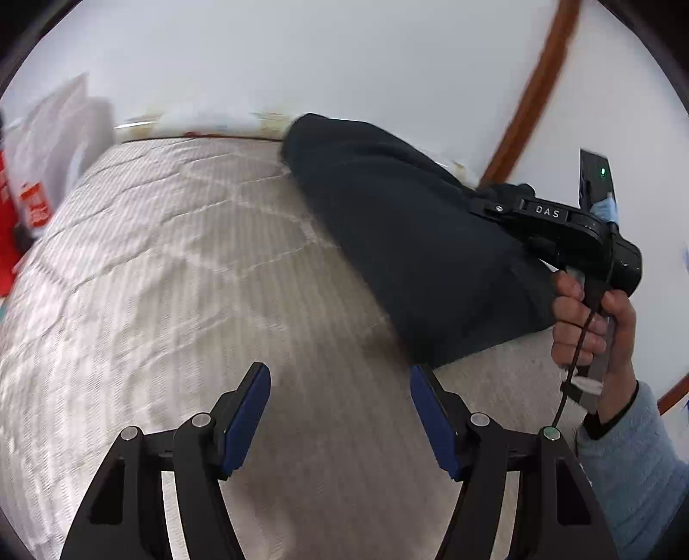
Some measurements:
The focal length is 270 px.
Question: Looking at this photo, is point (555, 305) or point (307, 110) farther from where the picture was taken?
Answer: point (307, 110)

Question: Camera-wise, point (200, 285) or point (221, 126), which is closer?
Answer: point (200, 285)

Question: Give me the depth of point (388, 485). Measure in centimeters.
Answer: 13.5 cm

